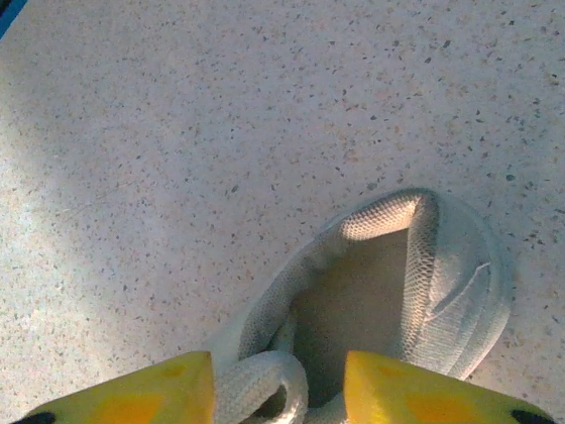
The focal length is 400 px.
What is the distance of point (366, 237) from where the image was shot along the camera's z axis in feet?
0.389

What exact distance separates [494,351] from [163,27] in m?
0.318

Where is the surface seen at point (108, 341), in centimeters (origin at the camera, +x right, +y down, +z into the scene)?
(-11.8, 8.8, 26.1)

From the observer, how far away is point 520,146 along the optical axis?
0.182m

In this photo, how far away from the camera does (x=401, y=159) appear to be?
206 millimetres

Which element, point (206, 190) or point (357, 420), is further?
point (206, 190)

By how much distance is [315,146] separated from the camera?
23.0 cm

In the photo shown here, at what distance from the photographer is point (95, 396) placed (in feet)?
0.222

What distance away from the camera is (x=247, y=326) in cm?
13.3

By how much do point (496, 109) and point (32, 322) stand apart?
346 mm

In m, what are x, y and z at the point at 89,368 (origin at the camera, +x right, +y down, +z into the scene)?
(-0.133, 0.108, 0.263)

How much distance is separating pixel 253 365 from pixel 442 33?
19.5cm

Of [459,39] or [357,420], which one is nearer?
[357,420]

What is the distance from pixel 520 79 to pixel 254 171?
0.145 meters

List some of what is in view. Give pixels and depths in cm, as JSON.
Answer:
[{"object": "sneaker", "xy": [453, 291], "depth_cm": 11.2}]

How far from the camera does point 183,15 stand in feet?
1.027

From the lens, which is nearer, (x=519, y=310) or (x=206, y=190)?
(x=519, y=310)

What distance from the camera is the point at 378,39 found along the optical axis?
229 mm
